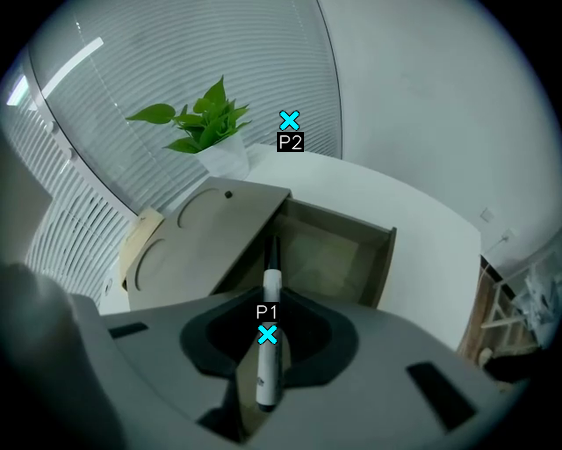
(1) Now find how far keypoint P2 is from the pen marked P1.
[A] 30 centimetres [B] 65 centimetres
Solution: B
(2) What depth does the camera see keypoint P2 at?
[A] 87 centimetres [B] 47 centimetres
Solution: B
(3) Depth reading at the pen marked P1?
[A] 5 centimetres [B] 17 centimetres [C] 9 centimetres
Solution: C
